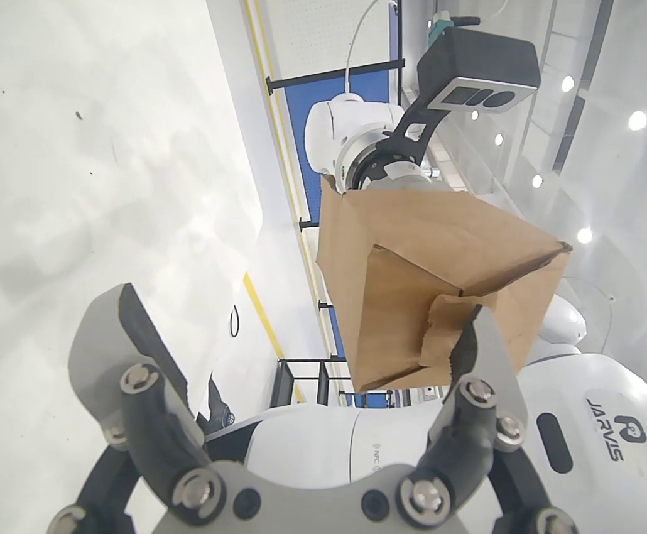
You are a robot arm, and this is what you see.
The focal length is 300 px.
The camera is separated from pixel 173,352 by 1.1 ft.
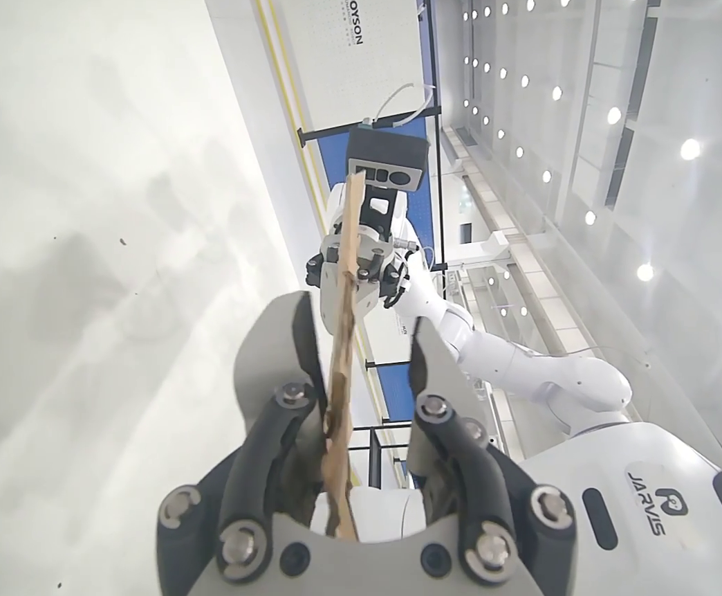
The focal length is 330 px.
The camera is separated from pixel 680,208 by 11.3 ft.
